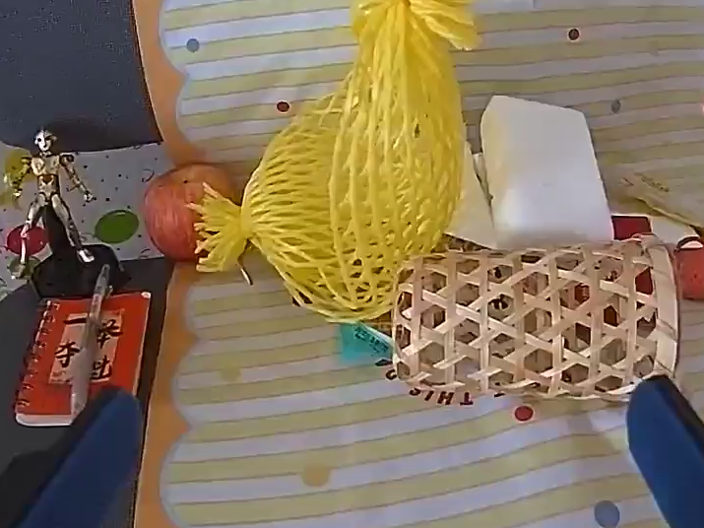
1. What would you say the width of the woven bamboo basket is?
a) 4.6 cm
b) 6.9 cm
b
2. Which one is deeper in the image, the white foam block at (541, 165) or the woven bamboo basket?
a) the white foam block
b) the woven bamboo basket
a
